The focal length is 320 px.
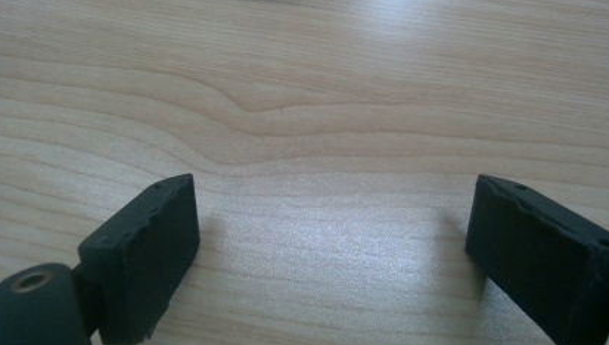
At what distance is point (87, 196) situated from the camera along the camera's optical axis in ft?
0.36

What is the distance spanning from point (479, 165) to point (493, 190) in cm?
4.3

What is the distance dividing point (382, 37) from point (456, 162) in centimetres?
6.8

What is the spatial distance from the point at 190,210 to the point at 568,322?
0.09 metres

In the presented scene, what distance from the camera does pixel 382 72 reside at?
13.7 cm

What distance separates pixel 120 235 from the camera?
6.1 centimetres

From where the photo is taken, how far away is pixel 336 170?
116mm

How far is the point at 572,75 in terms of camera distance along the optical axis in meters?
0.14

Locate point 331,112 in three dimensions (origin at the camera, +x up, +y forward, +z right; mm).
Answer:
(24, 128, 11)

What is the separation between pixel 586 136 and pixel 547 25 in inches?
2.43

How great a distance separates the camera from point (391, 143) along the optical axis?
121 mm

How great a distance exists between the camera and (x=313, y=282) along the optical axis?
0.10 m

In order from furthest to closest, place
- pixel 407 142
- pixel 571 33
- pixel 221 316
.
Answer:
pixel 571 33 > pixel 407 142 > pixel 221 316

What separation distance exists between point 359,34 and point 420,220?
9.0 centimetres

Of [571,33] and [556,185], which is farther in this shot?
[571,33]

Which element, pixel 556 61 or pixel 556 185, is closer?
pixel 556 185

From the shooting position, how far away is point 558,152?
120mm

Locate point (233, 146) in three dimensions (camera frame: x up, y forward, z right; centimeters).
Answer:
(1.0, 12.1, -2.7)

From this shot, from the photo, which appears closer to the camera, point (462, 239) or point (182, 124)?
point (462, 239)

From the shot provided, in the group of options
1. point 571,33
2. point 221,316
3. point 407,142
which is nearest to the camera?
point 221,316

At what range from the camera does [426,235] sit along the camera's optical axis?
10.5 cm

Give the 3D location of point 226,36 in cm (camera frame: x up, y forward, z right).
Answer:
(6.3, 14.7, -3.6)

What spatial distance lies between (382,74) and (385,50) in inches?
0.56
